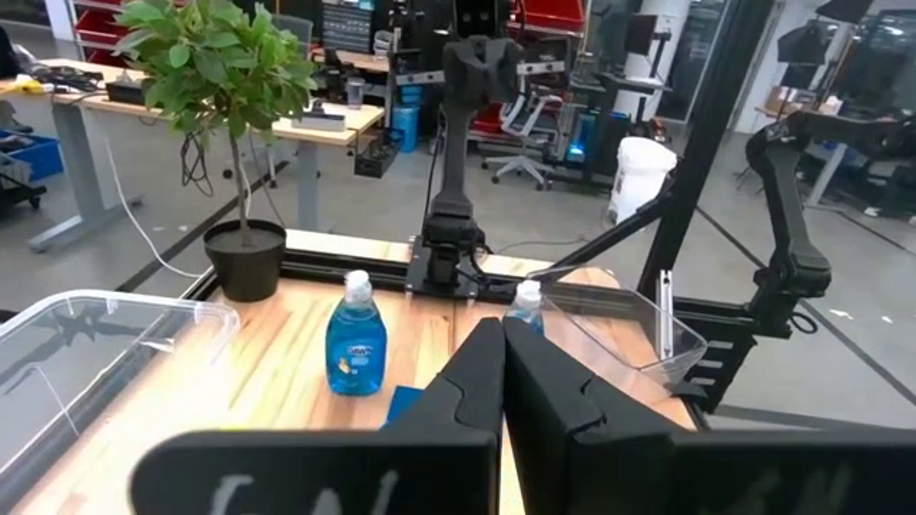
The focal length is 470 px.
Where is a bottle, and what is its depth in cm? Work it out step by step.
Location: (358, 336)
Opposite edges: (327, 332), (385, 332)
Span in pixels = 385 − 327 = 58 px
Actual span ≈ 6.9 cm
Depth = focal length × actual span / span in pixels = 470 × 6.9 / 58 = 55.9 cm
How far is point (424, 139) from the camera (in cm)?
474.4
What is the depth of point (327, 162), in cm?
392.1
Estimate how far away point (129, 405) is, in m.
0.513
